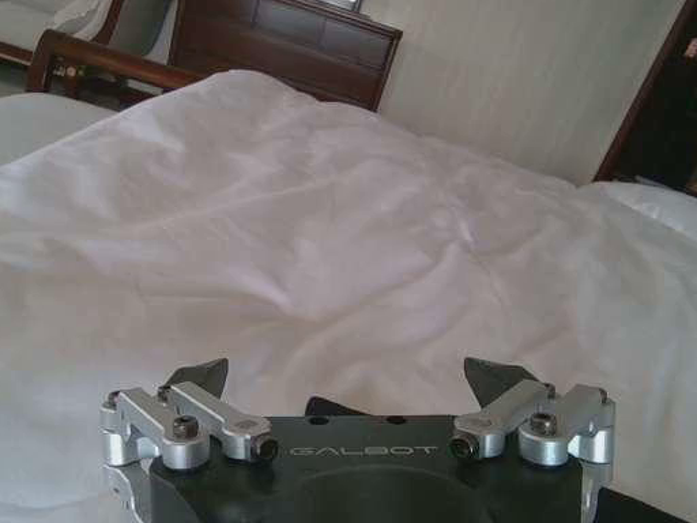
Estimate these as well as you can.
The point at (550, 473) appears at a camera distance of 133 millimeters.
The point at (433, 142) appears at a camera distance of 1333 millimeters.
The point at (38, 131) appears at a camera distance of 1071 millimeters.
The point at (241, 200) appears at a camera distance of 543 millimeters.
